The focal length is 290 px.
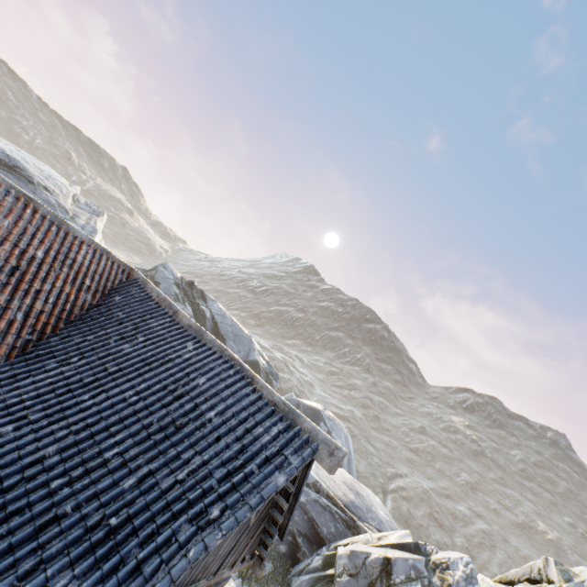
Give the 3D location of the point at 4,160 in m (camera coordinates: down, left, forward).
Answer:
(-8.10, 17.56, 17.81)

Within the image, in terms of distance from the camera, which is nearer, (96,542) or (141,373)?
(96,542)

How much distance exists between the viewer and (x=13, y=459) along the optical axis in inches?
156

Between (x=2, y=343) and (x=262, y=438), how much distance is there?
16.9ft

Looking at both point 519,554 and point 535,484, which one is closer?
point 519,554

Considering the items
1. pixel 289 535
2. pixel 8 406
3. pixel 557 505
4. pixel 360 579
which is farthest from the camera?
pixel 557 505

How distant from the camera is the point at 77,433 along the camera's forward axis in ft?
14.5

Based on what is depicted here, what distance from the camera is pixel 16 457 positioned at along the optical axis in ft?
13.1

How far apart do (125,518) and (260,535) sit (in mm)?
3472

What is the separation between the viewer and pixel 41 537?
3.27 meters

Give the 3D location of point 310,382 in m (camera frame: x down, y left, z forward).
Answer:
(16.95, -3.25, 56.22)

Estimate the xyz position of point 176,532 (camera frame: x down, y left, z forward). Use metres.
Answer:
(2.83, 1.38, 3.47)

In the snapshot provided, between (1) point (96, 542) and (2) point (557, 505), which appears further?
(2) point (557, 505)

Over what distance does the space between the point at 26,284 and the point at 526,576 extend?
1680 centimetres

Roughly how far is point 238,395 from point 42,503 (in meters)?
2.78

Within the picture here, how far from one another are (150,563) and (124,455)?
4.82ft

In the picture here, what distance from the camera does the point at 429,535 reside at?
33.2 m

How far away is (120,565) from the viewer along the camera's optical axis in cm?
318

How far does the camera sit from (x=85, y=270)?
744cm

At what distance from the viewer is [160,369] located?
224 inches

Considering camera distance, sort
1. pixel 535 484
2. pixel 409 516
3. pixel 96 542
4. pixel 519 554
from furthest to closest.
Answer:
pixel 535 484 > pixel 519 554 > pixel 409 516 > pixel 96 542

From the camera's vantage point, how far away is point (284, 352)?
64125mm

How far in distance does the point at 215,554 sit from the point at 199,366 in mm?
2996
